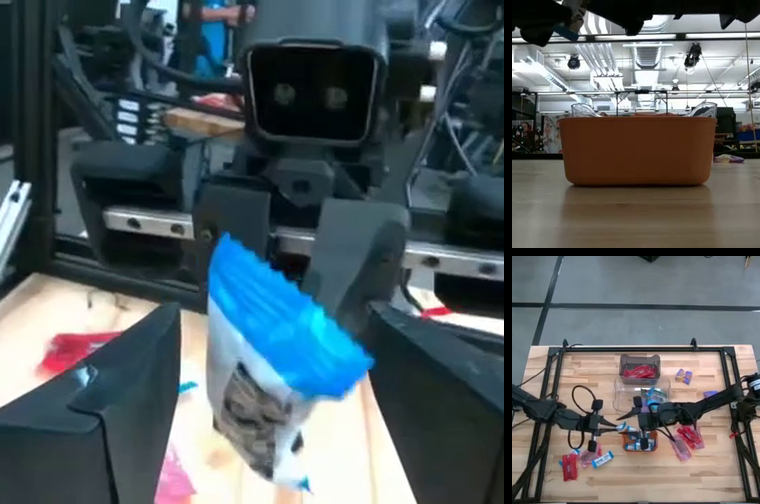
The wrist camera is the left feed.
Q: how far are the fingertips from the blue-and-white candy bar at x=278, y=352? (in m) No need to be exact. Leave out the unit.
0.02
